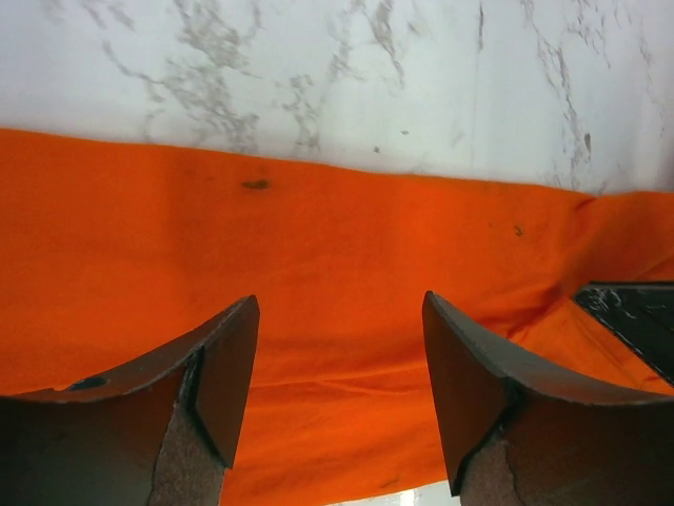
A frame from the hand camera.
**Using depth, how far is the spot at x=215, y=293 from the orange cloth seen at x=317, y=242?**
6 cm.

**How far away does the spot at x=494, y=51 sit from the point where this was shot?**
27 cm.

**The spot at x=28, y=325 to the spot at x=83, y=79, how far?**
11 cm.

**Need depth of the spot at x=45, y=349 from the camera.**
18 cm.

